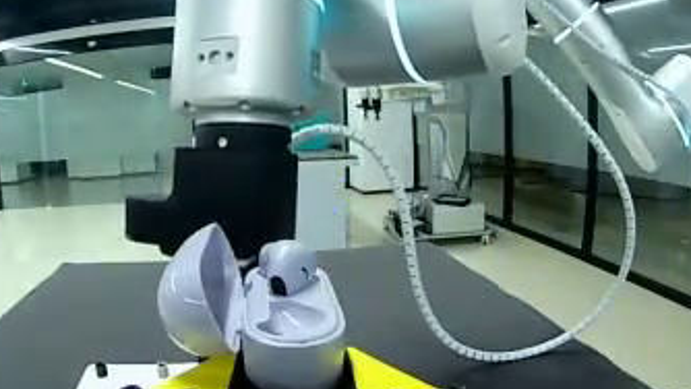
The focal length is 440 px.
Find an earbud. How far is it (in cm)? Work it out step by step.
Position in the image: (288, 263)
Edges: (288, 241), (288, 294)
Size in pixels = 294 − 241 = 53 px
True size ≈ 1.4 cm
Distance = focal length × true size ÷ size in pixels = 440 × 1.4 ÷ 53 = 11.6 cm
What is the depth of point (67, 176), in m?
4.781
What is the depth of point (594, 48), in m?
0.508
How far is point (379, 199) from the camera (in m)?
4.409
